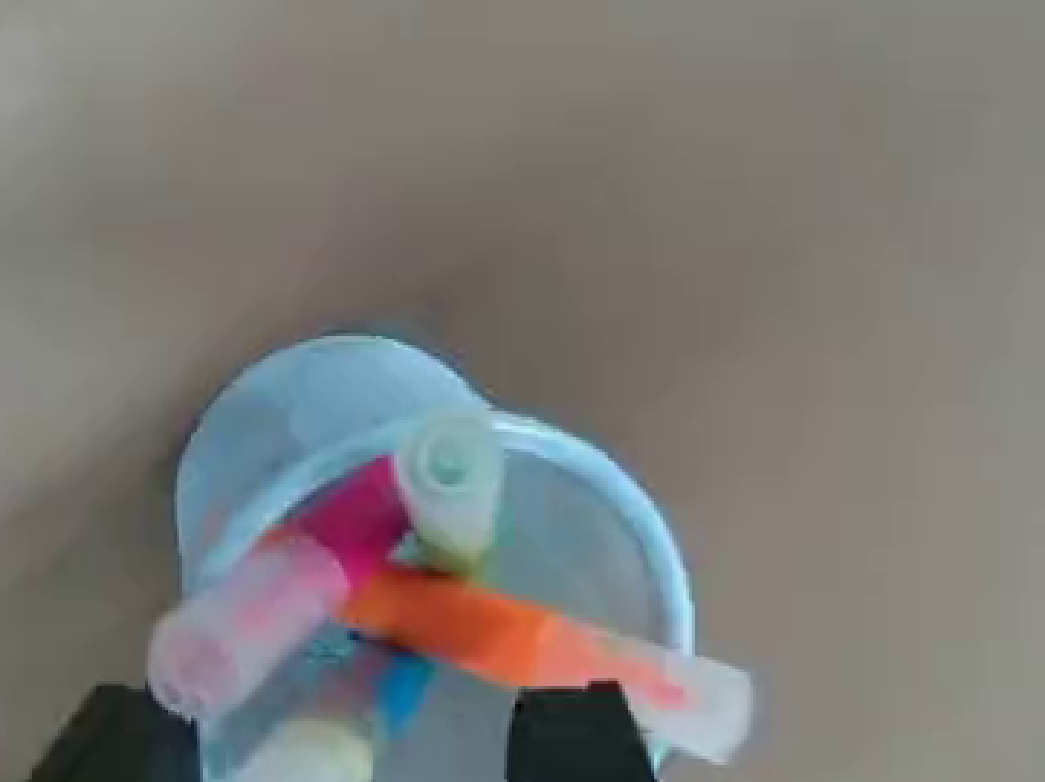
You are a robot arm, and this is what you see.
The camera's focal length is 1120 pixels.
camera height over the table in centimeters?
25.7 centimeters.
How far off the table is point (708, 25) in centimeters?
0.0 centimeters.
